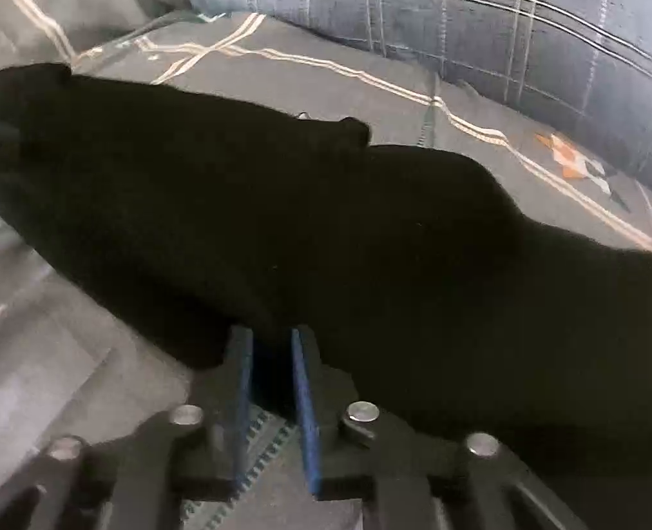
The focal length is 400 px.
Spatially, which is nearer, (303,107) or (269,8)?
(303,107)

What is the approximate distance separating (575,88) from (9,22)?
0.610 meters

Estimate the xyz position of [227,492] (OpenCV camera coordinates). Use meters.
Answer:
(-0.017, 0.044, 0.065)

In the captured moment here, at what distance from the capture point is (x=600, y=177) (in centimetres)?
27.2

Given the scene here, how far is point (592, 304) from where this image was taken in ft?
0.502

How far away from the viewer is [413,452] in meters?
0.071

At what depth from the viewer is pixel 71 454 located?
59 millimetres

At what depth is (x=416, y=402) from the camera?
0.128m

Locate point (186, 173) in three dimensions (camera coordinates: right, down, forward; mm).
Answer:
(-65, -43, 175)

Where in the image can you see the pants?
[386,255]

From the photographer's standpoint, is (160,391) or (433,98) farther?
(433,98)

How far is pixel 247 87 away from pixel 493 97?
249 mm

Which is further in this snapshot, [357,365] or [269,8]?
[269,8]

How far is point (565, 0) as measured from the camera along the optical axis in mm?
256

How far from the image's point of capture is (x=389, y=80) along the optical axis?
1.040ft

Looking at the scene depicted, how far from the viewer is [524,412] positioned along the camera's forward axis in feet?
0.409

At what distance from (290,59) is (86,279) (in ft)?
0.891

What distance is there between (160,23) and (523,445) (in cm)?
54.4
